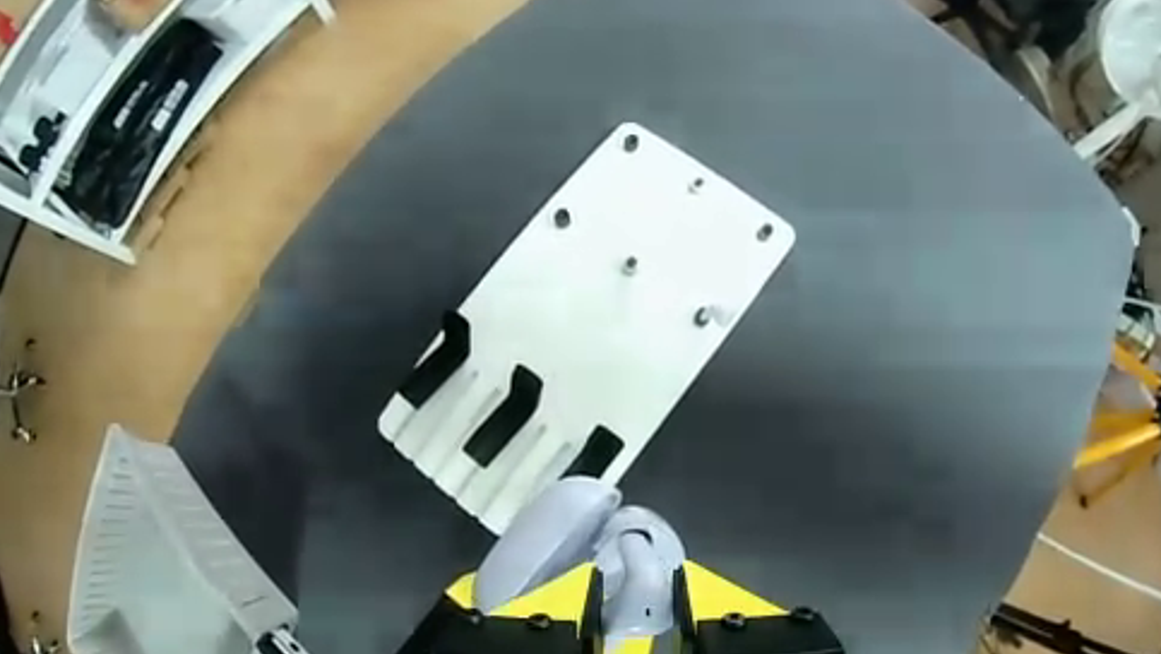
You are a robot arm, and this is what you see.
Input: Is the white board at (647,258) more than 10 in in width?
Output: no
